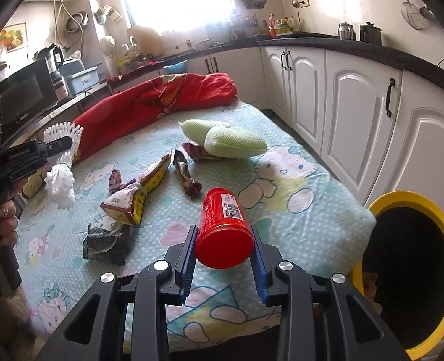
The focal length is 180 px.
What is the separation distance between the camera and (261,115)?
339mm

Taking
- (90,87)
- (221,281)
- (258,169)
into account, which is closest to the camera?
(221,281)

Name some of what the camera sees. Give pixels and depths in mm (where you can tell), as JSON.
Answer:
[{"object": "brown wrapper", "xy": [184, 177], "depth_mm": 225}, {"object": "Hello Kitty sheet", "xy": [284, 199], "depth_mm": 185}, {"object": "dark green wrapper", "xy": [106, 243], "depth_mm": 163}, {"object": "yellow-rimmed bin", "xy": [413, 199]}, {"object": "green knitted roll", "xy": [228, 138], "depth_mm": 194}, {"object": "purple wrapper", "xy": [117, 178], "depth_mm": 245}]

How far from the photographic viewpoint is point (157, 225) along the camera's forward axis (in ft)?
0.639

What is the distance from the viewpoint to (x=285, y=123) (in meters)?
1.342

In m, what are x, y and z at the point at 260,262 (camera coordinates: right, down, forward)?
(0.019, 0.040, 0.081)

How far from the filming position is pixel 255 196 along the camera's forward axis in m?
0.197

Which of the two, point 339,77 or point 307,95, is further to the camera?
point 307,95

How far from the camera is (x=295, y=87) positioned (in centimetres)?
93.1

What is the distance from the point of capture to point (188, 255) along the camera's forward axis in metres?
0.087

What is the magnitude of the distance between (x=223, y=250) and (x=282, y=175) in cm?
14.7

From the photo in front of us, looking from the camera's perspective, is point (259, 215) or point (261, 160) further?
point (261, 160)

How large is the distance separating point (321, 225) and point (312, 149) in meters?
1.002

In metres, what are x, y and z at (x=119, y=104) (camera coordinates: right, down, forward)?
(-0.282, -0.211, 0.413)

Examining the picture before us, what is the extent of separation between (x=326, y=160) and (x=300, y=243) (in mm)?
867

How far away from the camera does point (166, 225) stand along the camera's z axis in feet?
0.630

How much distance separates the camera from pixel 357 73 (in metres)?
0.415
